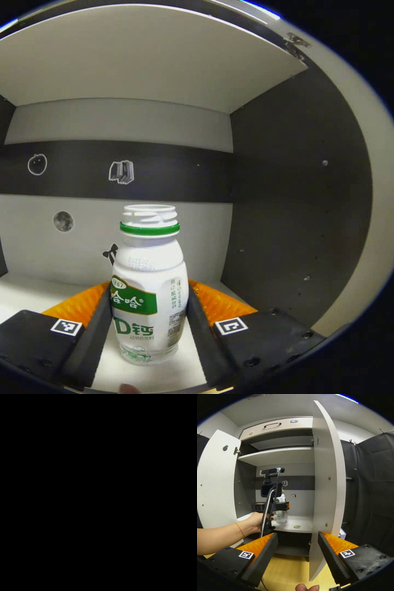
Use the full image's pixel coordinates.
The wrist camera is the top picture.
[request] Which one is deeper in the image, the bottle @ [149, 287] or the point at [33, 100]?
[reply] the point at [33, 100]
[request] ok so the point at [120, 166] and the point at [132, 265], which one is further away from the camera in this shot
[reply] the point at [120, 166]
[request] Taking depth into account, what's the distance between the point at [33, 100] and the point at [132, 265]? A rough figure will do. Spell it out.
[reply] forty-two centimetres
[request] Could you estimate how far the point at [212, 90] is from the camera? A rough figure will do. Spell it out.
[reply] twenty-nine centimetres
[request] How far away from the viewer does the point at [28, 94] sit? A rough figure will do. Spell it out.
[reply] sixteen centimetres
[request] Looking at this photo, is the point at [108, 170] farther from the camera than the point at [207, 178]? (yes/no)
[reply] no
